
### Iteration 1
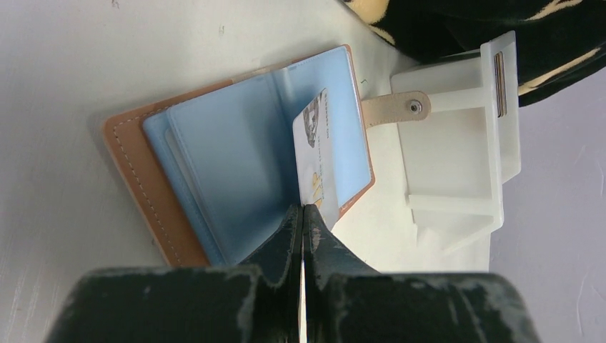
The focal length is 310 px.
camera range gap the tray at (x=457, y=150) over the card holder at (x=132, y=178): 141 mm
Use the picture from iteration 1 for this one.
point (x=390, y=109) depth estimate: 222 mm

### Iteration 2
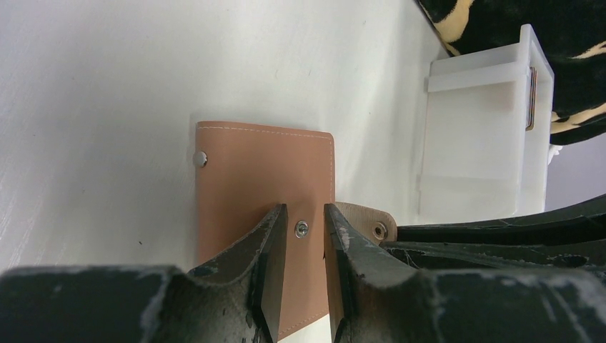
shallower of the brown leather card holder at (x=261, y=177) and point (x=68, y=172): Point (x=68, y=172)
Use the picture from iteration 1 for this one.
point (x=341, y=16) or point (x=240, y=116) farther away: Point (x=341, y=16)
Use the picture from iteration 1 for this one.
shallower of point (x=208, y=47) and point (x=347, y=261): Point (x=347, y=261)
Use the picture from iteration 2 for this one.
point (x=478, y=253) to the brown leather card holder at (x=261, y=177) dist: 98 mm
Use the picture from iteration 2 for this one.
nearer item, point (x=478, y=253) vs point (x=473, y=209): Point (x=478, y=253)
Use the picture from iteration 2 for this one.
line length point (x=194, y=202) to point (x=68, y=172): 46 mm
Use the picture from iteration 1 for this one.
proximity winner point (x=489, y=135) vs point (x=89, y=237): Point (x=89, y=237)
